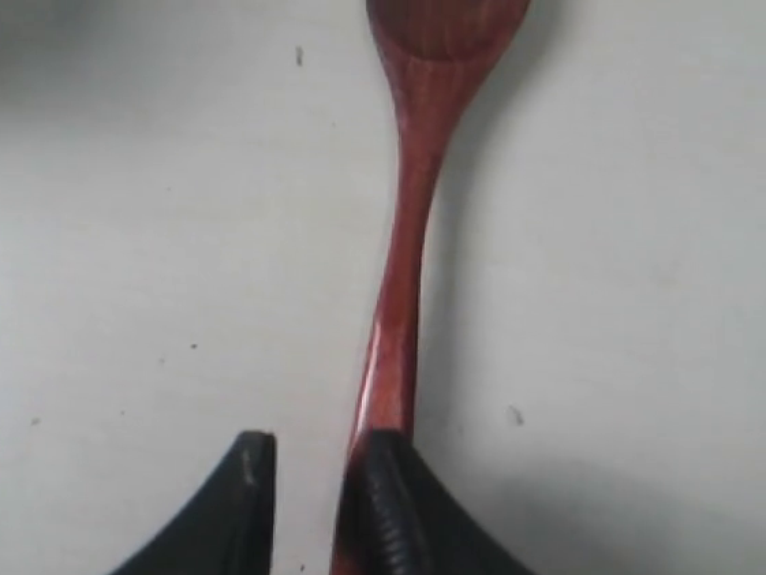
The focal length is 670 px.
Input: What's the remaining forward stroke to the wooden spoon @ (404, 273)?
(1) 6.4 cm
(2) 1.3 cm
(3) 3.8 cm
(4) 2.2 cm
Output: (3) 3.8 cm
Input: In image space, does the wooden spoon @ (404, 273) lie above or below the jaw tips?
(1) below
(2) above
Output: (2) above
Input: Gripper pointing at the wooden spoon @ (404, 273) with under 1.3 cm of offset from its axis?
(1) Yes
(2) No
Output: (2) No
